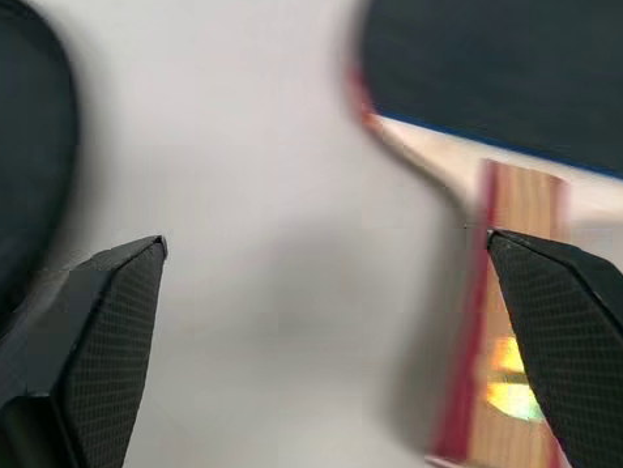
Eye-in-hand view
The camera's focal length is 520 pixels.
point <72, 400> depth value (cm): 6.1
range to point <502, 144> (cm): 20.6
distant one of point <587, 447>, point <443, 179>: point <443, 179>
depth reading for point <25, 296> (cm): 17.1
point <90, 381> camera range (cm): 6.6
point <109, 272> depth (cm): 7.8
